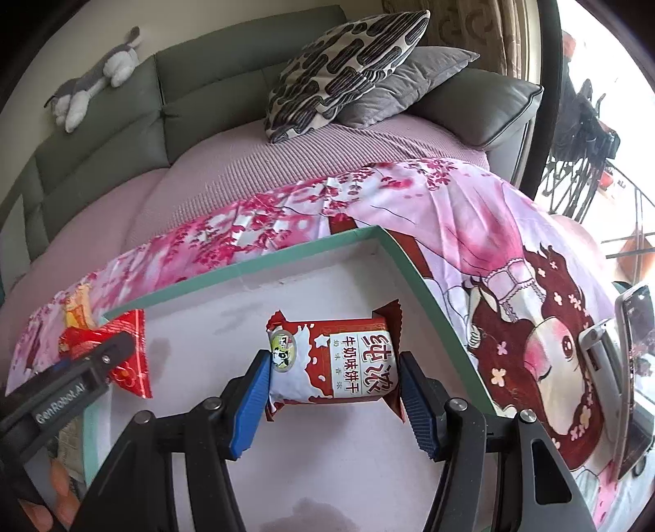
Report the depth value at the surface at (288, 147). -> Depth: 39.2 cm.
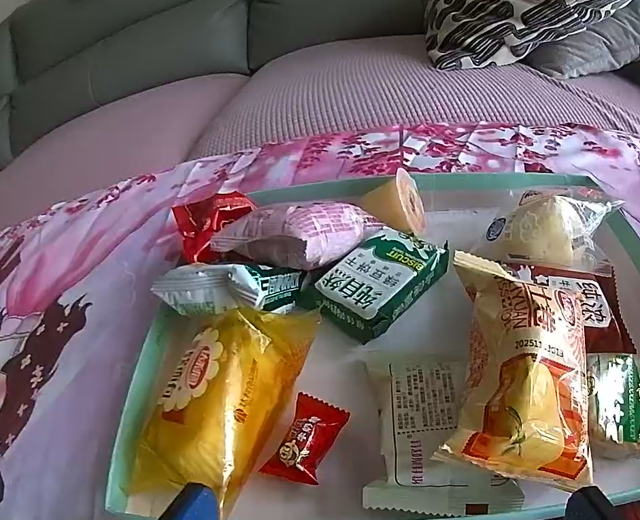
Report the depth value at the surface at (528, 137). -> Depth: 37.4 cm.
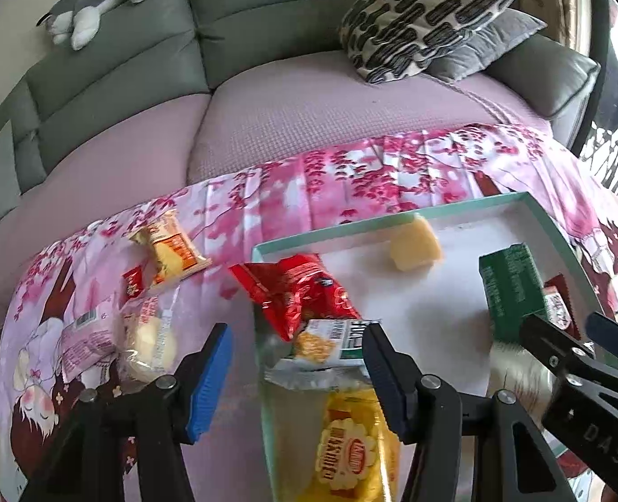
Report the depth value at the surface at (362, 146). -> Depth: 33.6 cm.
